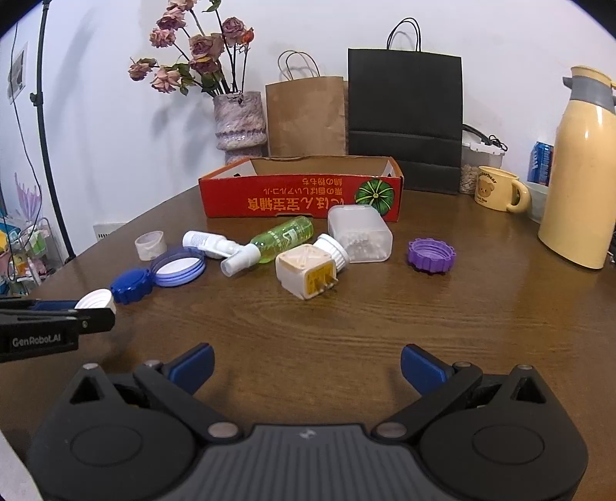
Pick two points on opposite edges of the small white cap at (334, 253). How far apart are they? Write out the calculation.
True size: about 4.0 cm
Edge pixels: (319, 236), (345, 266)
Apparent size = sqrt((345 - 319)^2 + (266 - 236)^2) = 40 px
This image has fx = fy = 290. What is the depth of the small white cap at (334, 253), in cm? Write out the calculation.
Distance = focal length * true size / apparent size = 290 * 4.0 / 40 = 29.0 cm
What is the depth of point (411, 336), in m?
0.213
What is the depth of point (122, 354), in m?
0.203
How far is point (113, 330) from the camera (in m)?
0.229
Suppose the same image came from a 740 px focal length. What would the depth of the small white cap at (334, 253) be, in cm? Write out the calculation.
Distance = focal length * true size / apparent size = 740 * 4.0 / 40 = 74.0 cm
